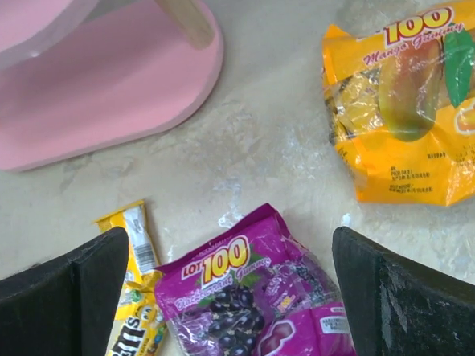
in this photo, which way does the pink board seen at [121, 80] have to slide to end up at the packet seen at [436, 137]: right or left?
right
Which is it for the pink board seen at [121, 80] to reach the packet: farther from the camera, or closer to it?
closer
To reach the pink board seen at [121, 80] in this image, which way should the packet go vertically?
up
